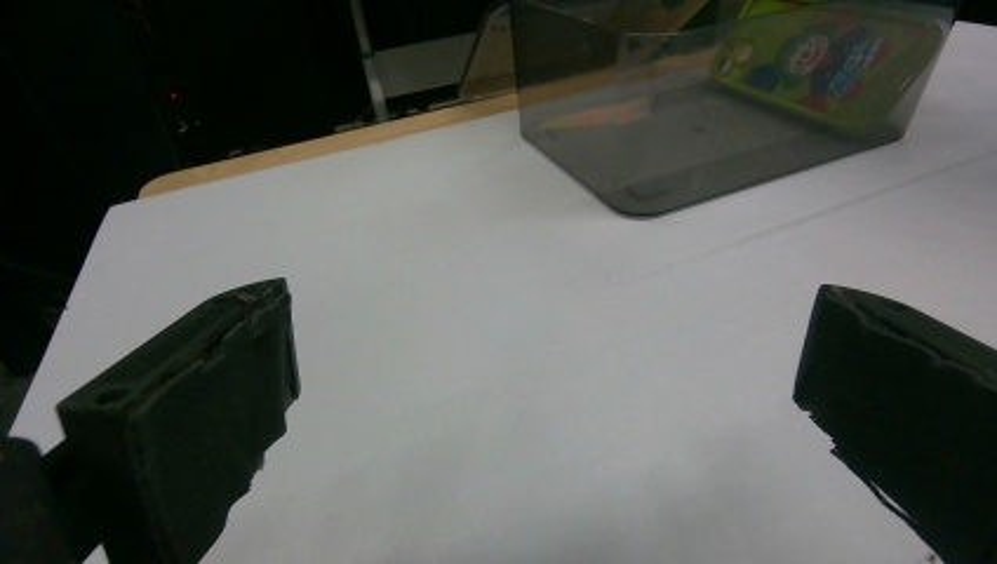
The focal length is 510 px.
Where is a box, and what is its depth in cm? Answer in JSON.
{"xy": [694, 97], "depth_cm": 25.3}
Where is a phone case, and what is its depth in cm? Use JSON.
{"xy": [828, 59], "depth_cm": 27.3}
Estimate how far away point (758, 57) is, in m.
0.254
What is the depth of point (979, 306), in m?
0.217
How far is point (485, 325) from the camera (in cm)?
23.6
